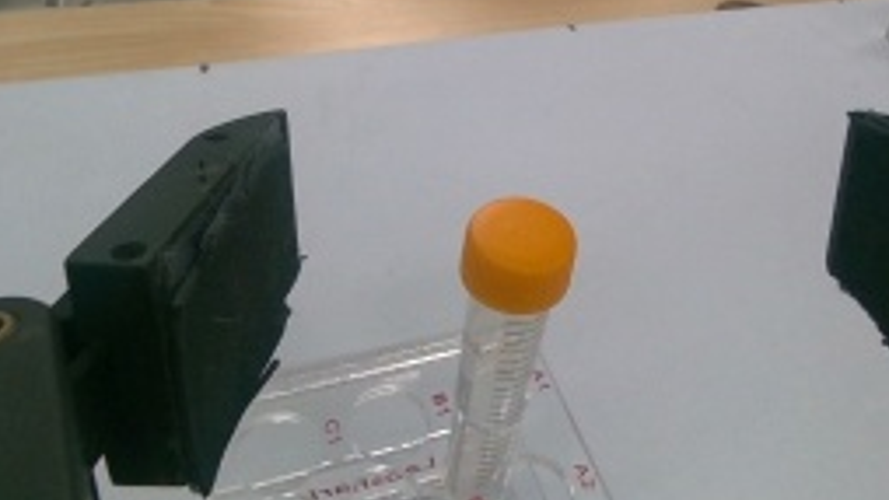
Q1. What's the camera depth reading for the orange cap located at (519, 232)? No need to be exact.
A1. 0.14 m.

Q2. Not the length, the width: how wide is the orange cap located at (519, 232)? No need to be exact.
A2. 0.02 m.

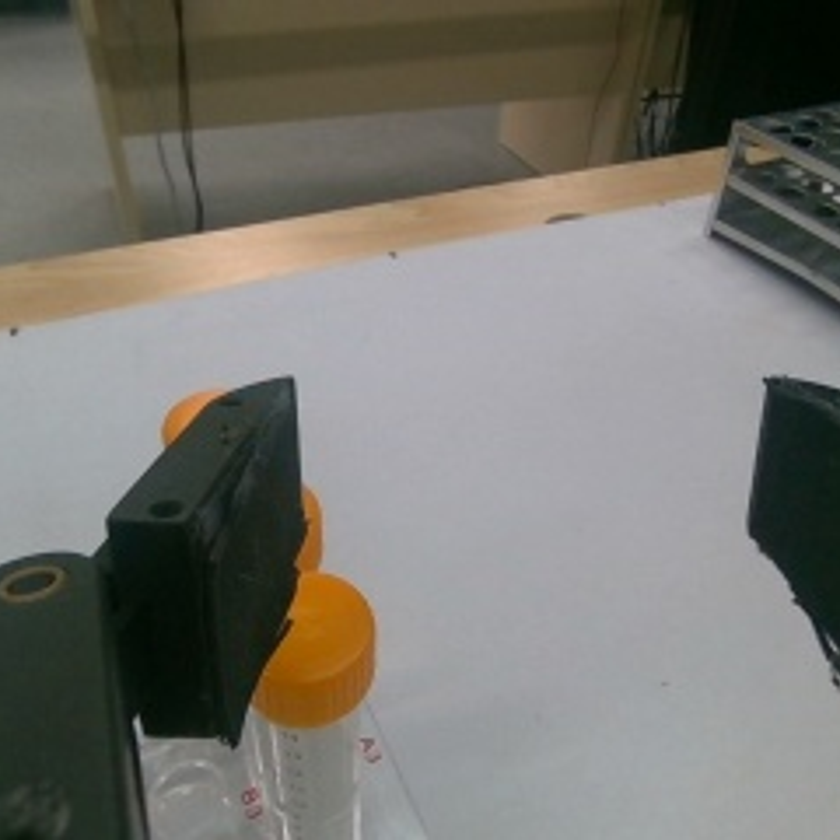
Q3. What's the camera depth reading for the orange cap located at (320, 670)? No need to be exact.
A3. 0.11 m.

